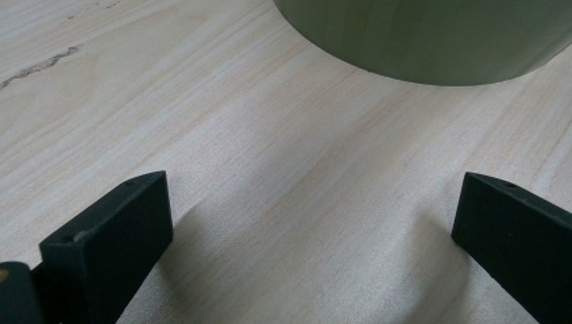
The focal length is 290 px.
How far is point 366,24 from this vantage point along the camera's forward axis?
108 millimetres

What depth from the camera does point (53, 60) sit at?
0.13 metres

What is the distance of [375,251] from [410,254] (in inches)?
0.44

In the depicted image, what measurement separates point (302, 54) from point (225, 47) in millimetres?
36

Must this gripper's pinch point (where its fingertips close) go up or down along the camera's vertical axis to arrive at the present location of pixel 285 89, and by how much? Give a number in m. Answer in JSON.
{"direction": "up", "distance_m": 0.038}

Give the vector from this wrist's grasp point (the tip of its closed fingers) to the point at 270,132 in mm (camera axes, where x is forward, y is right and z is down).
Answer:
(1, -16, -19)

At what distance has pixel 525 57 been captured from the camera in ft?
0.37

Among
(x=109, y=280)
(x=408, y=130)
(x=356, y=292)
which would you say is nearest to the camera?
(x=109, y=280)

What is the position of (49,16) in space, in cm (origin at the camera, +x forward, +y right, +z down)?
(14.5, -11.8, -7.3)

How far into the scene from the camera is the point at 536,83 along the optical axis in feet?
0.41

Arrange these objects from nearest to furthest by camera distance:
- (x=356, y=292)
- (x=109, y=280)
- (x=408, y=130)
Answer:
(x=109, y=280) < (x=356, y=292) < (x=408, y=130)

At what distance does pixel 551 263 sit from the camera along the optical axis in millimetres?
60

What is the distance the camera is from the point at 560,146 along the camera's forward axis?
0.367 ft

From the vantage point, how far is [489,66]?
4.50 inches

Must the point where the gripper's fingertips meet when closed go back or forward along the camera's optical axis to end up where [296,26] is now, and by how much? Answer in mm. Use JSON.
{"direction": "forward", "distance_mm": 25}

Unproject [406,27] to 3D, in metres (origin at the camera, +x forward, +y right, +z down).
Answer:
(0.102, 0.042, -0.047)

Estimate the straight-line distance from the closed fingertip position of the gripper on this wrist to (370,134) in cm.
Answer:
3.0

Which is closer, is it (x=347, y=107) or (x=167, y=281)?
(x=167, y=281)

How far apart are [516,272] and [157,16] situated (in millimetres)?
172

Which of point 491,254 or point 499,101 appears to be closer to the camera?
point 491,254

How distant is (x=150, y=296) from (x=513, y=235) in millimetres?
100

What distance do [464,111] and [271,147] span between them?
80 millimetres

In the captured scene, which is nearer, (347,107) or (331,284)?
(331,284)

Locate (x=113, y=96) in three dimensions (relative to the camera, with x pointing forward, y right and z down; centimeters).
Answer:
(12.3, -7.3, -2.8)

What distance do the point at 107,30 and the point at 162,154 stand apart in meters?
0.08

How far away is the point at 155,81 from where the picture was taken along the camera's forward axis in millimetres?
127

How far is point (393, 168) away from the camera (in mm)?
108
